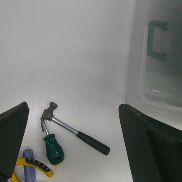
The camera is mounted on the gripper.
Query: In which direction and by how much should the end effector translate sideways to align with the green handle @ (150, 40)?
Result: right 0.200m
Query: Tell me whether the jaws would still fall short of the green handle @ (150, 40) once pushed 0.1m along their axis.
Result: yes
